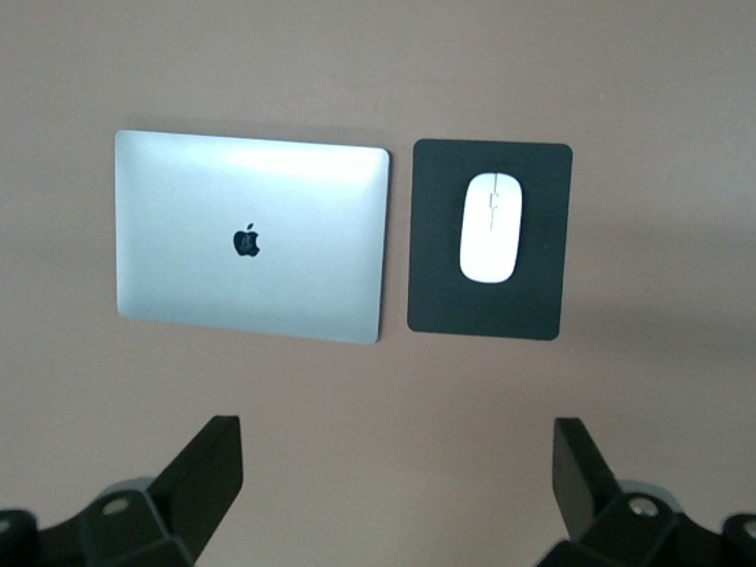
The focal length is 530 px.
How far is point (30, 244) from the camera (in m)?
0.61
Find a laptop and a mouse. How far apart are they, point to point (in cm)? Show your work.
Laptop: pixel (248, 234), depth: about 57.7 cm
Mouse: pixel (495, 196), depth: about 53.6 cm
Offset in the image plane: about 26.6 cm
Depth offset = 57.7 - 53.6 = 4.1 cm
Distance = sqrt(offset in the image plane^2 + depth offset^2) = sqrt(26.6^2 + 4.1^2) = 26.9 cm
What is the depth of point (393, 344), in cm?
58.8
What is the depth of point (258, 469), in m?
0.62
